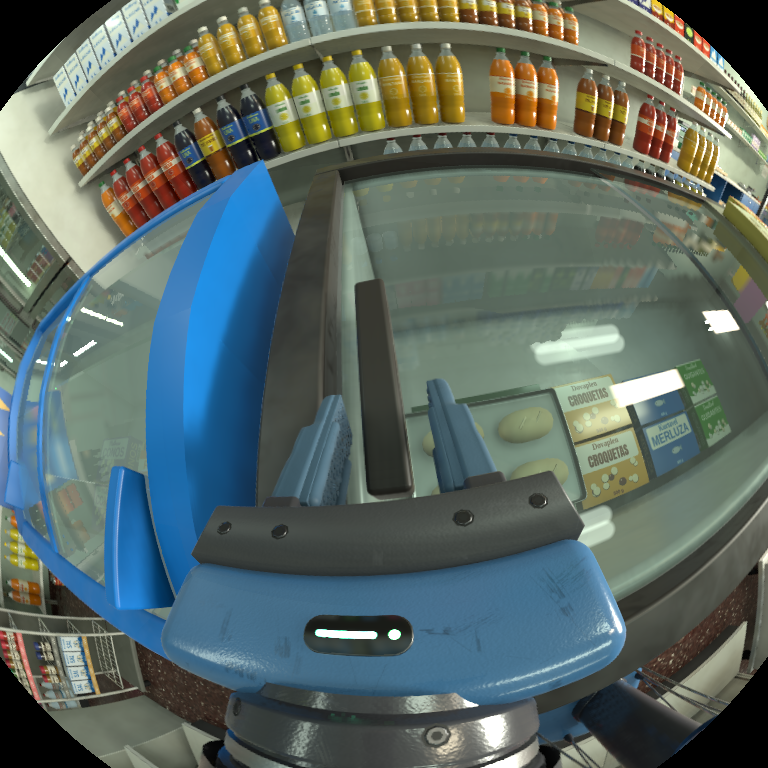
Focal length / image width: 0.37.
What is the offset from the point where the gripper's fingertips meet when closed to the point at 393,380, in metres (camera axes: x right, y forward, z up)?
(0.004, 0.012, 0.016)

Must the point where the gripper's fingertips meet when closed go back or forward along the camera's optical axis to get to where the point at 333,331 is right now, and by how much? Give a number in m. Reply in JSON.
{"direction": "forward", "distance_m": 0.071}

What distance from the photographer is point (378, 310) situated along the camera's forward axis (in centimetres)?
19.4

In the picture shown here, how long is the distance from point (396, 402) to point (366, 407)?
0.017 m

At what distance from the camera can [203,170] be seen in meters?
0.679

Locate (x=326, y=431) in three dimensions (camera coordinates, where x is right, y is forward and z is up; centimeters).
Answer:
(-2.4, 11.7, -2.0)

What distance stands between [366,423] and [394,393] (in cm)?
2.3

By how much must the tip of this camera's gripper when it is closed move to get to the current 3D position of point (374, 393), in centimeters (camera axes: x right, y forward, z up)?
(-0.7, 0.9, 0.9)

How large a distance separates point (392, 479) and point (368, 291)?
137 mm

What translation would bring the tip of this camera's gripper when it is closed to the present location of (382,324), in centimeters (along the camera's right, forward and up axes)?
(-0.3, 3.4, 5.4)

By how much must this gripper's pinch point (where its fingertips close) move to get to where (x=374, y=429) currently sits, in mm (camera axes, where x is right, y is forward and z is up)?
(-7, -1, -11)

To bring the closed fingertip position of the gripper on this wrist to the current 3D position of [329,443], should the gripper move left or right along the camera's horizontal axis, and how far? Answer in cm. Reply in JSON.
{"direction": "left", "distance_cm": 2.4}

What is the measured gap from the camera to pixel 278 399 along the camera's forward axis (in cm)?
17.4

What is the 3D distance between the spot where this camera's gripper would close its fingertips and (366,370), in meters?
0.031

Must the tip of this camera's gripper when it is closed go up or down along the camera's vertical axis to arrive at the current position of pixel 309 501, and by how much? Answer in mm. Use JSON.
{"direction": "down", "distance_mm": 23}

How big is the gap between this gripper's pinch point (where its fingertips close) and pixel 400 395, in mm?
14

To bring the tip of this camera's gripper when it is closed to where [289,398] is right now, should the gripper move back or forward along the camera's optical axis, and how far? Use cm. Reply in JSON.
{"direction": "forward", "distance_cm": 2.0}

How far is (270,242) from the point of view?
0.349 m

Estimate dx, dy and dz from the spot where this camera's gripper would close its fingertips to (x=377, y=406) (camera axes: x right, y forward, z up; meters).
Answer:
(-0.006, 0.005, 0.001)

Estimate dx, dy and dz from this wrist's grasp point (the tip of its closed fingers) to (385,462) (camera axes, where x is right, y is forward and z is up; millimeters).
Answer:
(-1, -11, -26)
